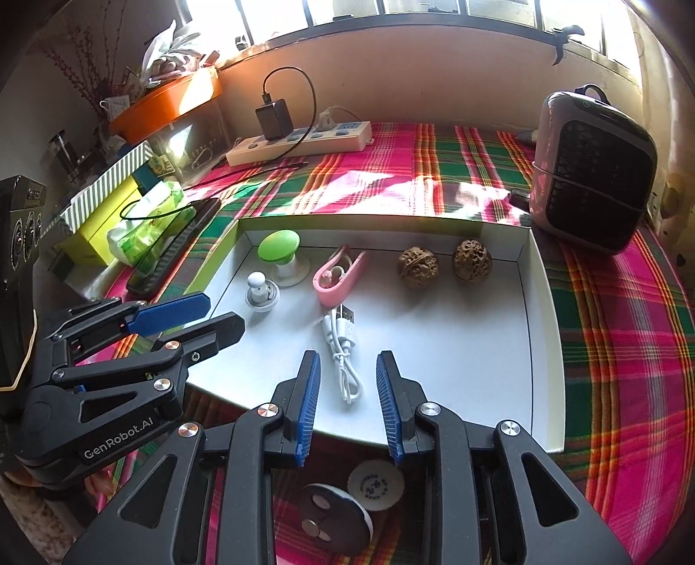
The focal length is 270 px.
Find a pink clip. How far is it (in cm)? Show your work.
Location: (334, 281)
Edges: (325, 264), (354, 285)
Apparent size = sqrt((354 - 325)**2 + (285 - 264)**2) = 36 px
Actual size ~ 2.5 cm
Depth = focal length * actual size / apparent size = 270 * 2.5 / 36 = 18.8 cm
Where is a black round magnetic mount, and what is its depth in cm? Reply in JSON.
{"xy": [331, 510], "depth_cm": 9.0}
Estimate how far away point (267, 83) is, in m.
0.412
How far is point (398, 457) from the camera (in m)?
0.065
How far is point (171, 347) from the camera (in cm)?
10.0
